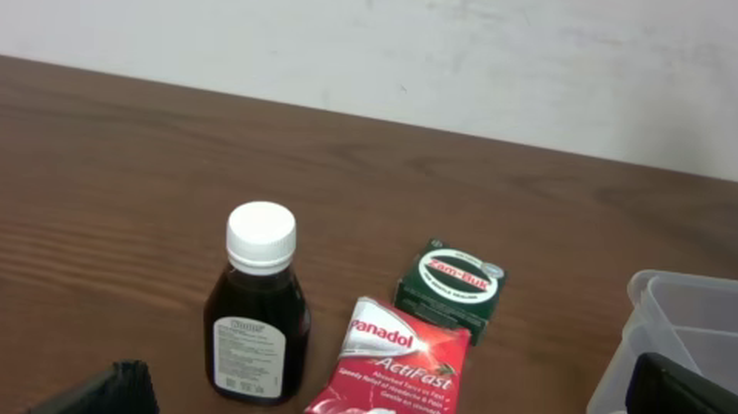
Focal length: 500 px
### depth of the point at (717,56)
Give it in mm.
Approx. 544 millimeters.

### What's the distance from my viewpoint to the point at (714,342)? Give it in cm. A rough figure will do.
Approx. 27 centimeters.

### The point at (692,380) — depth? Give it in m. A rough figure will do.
Approx. 0.08 meters.

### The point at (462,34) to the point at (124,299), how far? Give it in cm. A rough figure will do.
Approx. 43 centimeters.

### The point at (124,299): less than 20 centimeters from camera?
No.

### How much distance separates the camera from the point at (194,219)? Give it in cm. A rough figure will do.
Approx. 40 centimeters.

